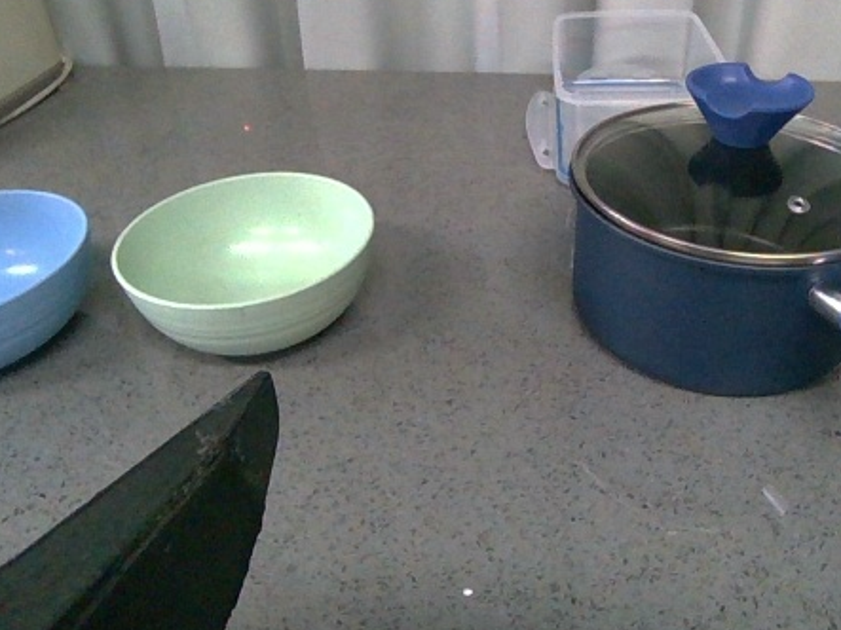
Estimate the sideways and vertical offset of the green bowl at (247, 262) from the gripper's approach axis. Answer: Left 16.7 centimetres, then down 17.6 centimetres
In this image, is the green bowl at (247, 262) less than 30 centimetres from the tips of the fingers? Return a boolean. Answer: False
